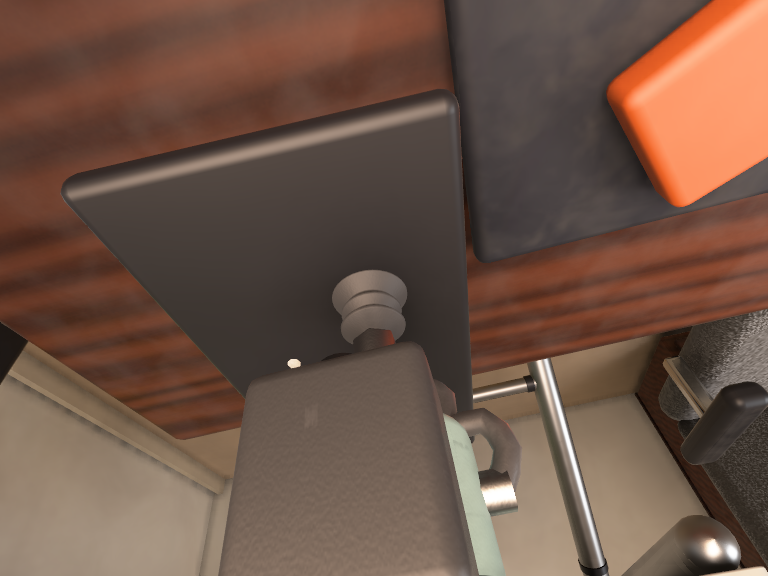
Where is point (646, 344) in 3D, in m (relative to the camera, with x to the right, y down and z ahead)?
(1.205, 0.259, 1.836)

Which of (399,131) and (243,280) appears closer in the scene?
(399,131)

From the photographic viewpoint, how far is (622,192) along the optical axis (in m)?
0.28

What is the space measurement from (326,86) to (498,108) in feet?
0.32

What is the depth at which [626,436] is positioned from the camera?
6.666 feet

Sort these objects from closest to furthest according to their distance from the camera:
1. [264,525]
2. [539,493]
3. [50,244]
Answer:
1. [264,525]
2. [50,244]
3. [539,493]

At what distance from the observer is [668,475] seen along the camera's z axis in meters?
1.88

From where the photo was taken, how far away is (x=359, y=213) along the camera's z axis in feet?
0.36

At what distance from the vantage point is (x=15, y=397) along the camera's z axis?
1426mm

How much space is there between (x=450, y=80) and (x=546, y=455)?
2227 mm

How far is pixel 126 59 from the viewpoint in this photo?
8.26 inches

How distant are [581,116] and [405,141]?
0.623 ft

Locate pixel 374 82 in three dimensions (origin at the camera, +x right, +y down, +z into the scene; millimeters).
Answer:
(-5, -118, 230)

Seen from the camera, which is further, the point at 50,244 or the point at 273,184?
the point at 50,244

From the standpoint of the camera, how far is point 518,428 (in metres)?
2.19

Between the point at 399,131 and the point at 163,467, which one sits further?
the point at 163,467

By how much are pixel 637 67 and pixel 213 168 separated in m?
0.22

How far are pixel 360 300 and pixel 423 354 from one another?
0.06m

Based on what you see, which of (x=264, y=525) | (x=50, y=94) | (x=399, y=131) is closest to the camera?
(x=264, y=525)

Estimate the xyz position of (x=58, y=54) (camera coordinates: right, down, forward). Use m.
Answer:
(-0.167, -0.120, 0.205)

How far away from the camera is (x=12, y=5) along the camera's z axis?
0.19m

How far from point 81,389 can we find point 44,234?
1728 mm

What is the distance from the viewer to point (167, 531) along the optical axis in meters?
1.95
